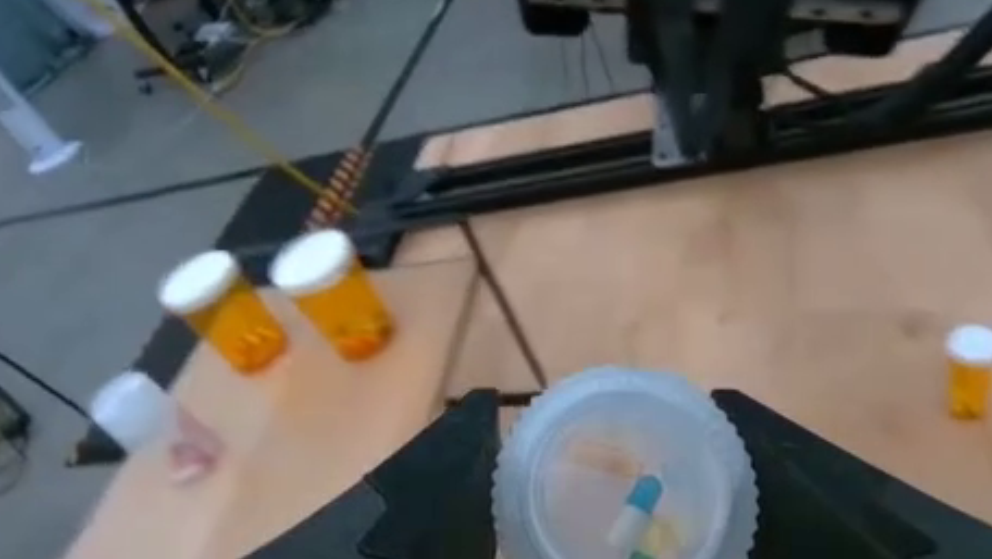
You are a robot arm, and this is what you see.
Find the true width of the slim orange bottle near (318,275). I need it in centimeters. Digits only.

3.8

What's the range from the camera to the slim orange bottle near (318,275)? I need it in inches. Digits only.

14.5

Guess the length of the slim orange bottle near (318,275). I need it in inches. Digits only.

3.0

